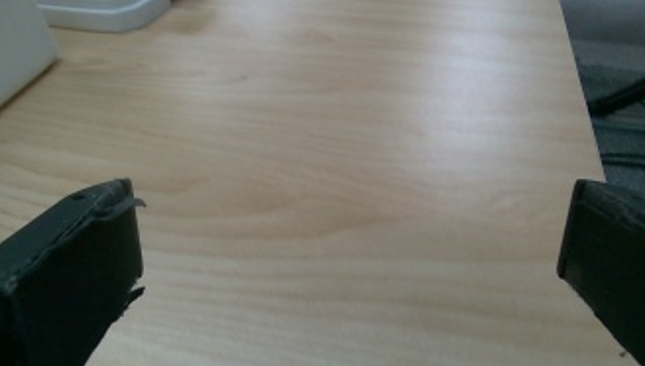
camera distance difference pixel (x=563, y=79) vs pixel (x=264, y=205) (metres) ... 0.063
pixel (x=231, y=36) observed depth (metres) ... 0.334
camera range to pixel (x=181, y=219) (metres) ... 0.208
